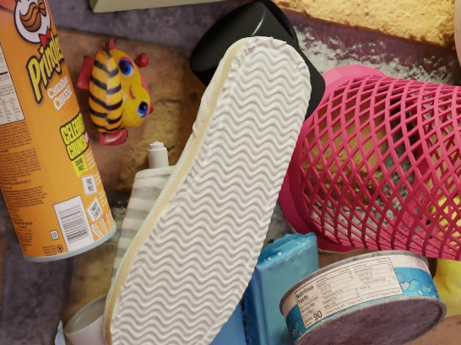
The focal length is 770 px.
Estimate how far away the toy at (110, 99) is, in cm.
59.4
